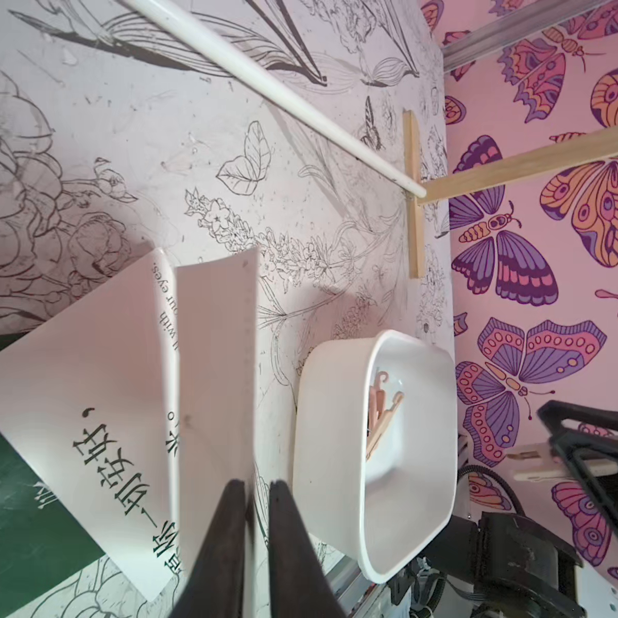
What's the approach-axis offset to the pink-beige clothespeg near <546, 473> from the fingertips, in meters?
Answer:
Approximately 0.105 m.
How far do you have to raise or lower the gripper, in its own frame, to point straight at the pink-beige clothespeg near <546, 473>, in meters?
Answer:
Down by 0.124 m.
